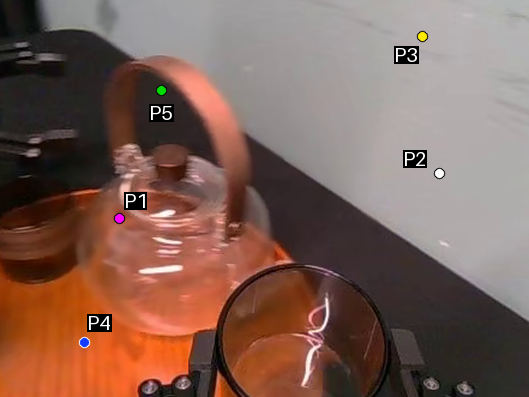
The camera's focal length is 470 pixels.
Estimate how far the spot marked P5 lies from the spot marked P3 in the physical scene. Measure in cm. 40.7
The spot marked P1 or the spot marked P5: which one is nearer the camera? spot marked P1
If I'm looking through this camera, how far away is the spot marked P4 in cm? 34.1
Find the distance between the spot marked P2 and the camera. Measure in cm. 41.1
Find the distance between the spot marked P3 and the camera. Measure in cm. 37.9
